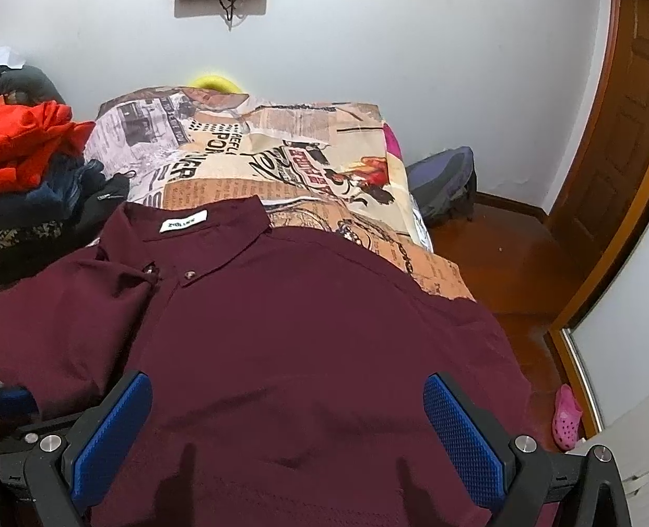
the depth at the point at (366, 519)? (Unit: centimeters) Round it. About 12 cm.
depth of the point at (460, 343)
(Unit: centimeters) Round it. About 27 cm.
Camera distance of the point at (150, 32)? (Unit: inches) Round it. About 41 in.
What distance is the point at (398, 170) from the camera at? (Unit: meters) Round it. About 0.76 m.
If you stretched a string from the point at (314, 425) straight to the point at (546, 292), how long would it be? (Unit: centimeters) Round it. About 158 cm.
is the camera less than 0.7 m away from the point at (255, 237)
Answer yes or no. Yes.
